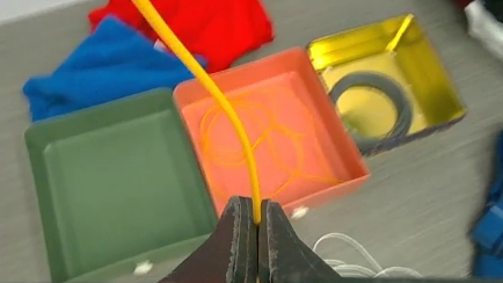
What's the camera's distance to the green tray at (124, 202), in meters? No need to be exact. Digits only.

0.57

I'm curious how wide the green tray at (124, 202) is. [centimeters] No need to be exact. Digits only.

19

